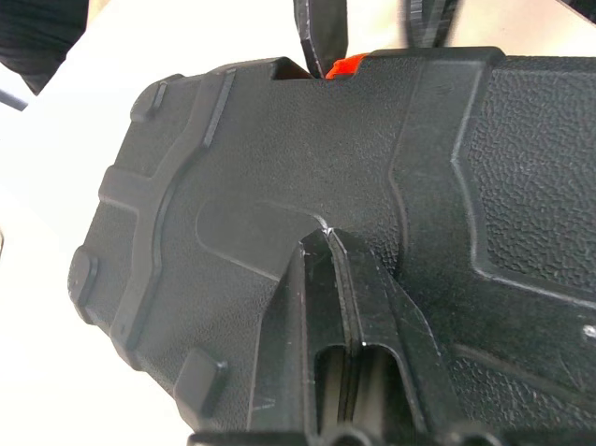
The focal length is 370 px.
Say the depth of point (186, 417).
Roughly 5in from the viewpoint.
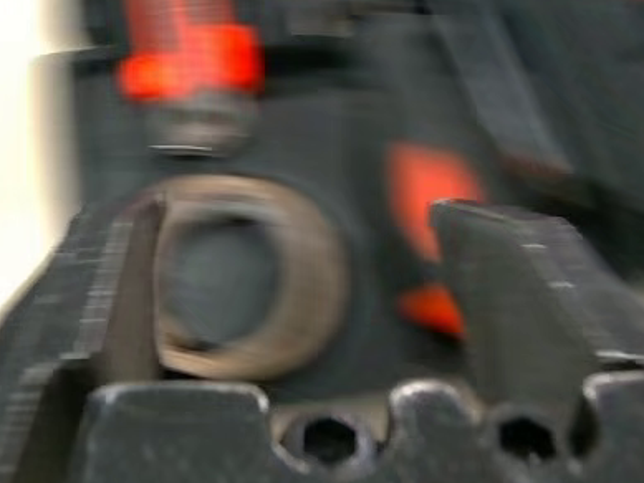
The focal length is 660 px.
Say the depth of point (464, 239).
Roughly 4in from the viewpoint.
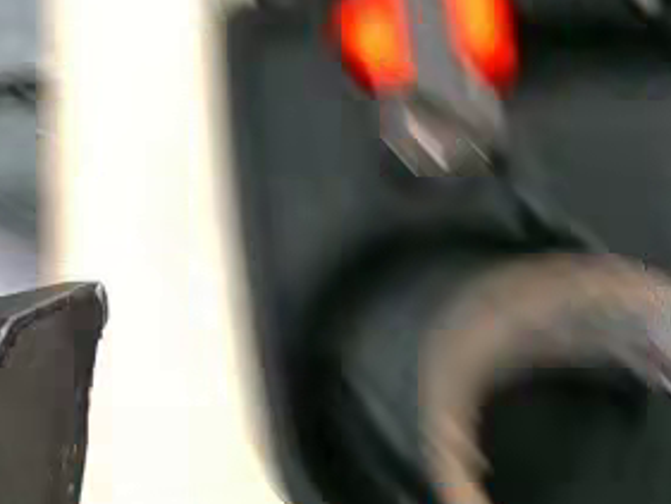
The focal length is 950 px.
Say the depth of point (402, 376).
Roughly 6in from the viewpoint.
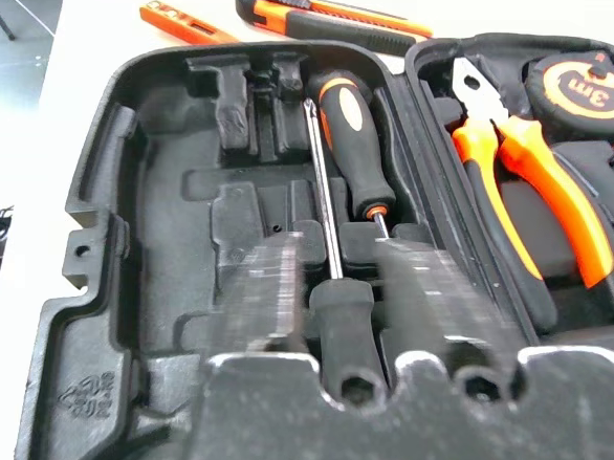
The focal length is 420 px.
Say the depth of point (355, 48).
Roughly 9in from the viewpoint.
